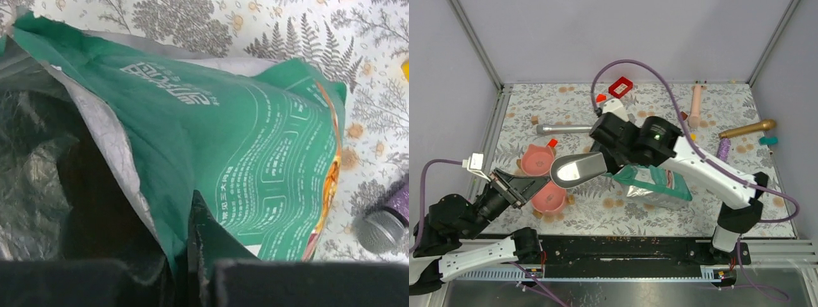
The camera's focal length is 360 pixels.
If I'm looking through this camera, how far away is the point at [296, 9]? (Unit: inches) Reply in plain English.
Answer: The range from the camera to the point at [296, 9] is 17.6 inches.
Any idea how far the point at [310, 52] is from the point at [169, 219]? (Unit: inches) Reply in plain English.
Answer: The distance separating the point at [310, 52] and the point at [169, 219] is roughly 16.1 inches.
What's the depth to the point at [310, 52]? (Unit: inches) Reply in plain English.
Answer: The camera is separated from the point at [310, 52] by 18.1 inches.
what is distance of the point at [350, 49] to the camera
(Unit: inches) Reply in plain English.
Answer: The point at [350, 49] lies at roughly 18.5 inches from the camera.
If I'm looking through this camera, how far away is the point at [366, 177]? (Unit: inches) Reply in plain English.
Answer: The camera is separated from the point at [366, 177] by 19.7 inches.
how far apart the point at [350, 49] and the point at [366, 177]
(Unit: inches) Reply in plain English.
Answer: Taking depth into account, the point at [350, 49] and the point at [366, 177] are 6.7 inches apart.
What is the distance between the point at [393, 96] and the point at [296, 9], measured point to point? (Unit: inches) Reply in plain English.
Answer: The point at [393, 96] and the point at [296, 9] sit about 7.0 inches from each other.
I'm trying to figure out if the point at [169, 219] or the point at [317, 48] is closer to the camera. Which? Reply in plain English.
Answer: Depth-wise, of the point at [169, 219] and the point at [317, 48], the nearer is the point at [169, 219].
